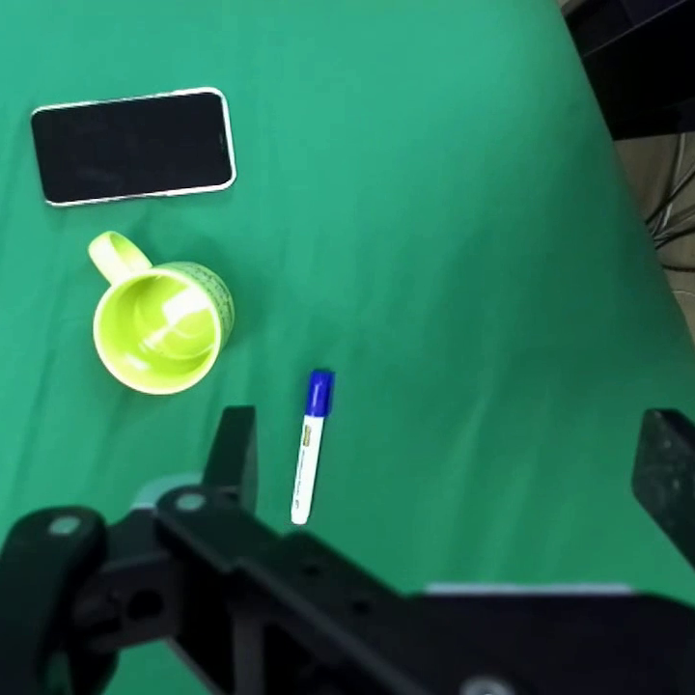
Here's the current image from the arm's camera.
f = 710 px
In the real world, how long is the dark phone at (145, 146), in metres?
0.150
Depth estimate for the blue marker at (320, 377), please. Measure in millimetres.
568
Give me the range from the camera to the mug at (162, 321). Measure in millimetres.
569
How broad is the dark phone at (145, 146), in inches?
2.8
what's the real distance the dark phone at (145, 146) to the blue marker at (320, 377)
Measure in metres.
0.225
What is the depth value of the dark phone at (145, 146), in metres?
0.543
